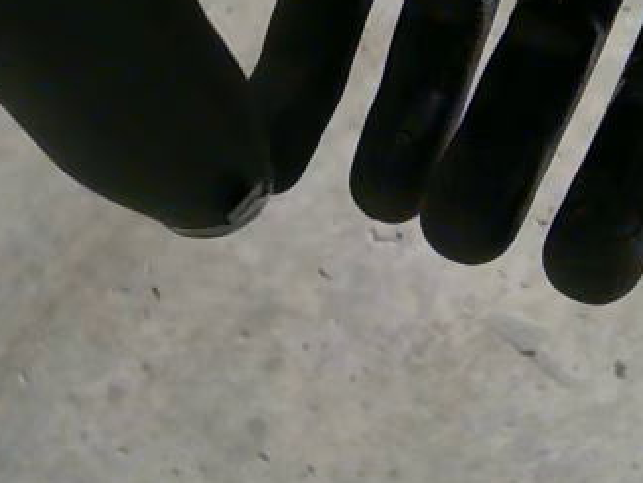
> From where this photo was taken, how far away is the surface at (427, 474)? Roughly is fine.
51 centimetres.
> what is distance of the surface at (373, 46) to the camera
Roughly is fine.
64 centimetres.
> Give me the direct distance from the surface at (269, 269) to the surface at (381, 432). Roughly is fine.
15 centimetres.
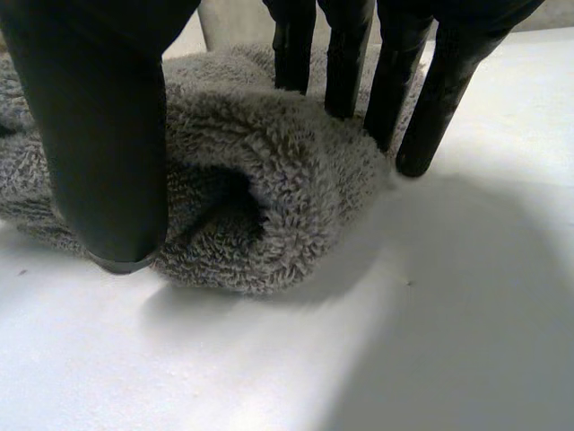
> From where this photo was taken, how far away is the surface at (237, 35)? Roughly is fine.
85 centimetres.
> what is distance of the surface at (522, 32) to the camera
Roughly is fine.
51 centimetres.
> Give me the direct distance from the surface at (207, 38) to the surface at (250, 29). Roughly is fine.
15 centimetres.
